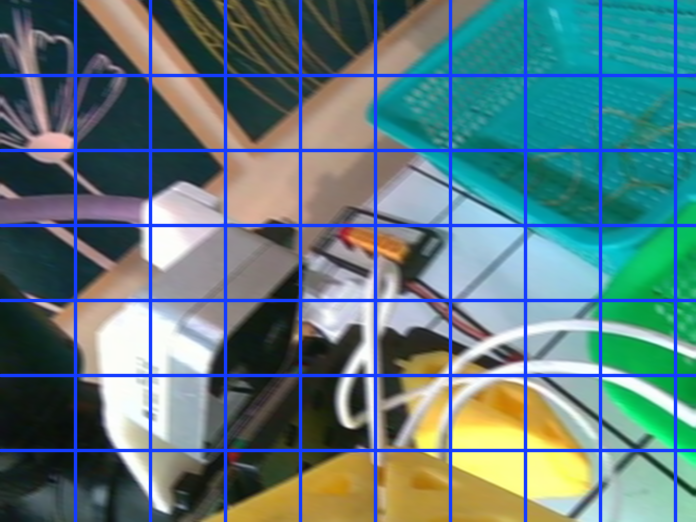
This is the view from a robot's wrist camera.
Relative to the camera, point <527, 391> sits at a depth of 19.9 centimetres.
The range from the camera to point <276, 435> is 18.1 centimetres.
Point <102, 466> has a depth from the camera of 20.2 centimetres.
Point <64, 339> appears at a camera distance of 21.6 centimetres.
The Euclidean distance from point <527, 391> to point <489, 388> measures 1.3 centimetres.
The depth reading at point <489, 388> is 19.6 centimetres.
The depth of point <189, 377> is 14.1 centimetres.
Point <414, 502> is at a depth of 7.4 centimetres.
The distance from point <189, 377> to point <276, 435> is 4.9 centimetres.
